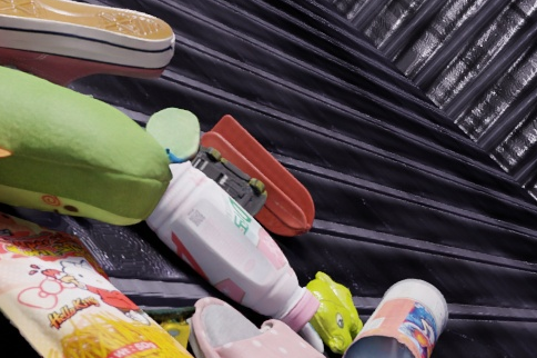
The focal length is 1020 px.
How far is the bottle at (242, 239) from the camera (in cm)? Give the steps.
Edges: (166, 190), (308, 322)
Actual size parallel to the image plane: about 16.4 cm
Apparent size = sqrt((308 - 166)^2 + (322 - 190)^2) = 194 px
Distance = focal length * actual size / apparent size = 1020 * 16.4 / 194 = 86.2 cm
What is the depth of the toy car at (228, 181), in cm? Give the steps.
Edges: (199, 149), (264, 205)
Actual size parallel to the image plane: about 8.4 cm
Apparent size = sqrt((264 - 199)^2 + (205 - 149)^2) = 86 px
Distance = focal length * actual size / apparent size = 1020 * 8.4 / 86 = 99.6 cm
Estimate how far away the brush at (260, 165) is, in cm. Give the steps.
Edges: (208, 130), (308, 230)
Actual size parallel to the image plane: about 14.7 cm
Apparent size = sqrt((308 - 208)^2 + (230 - 130)^2) = 141 px
Distance = focal length * actual size / apparent size = 1020 * 14.7 / 141 = 106.3 cm
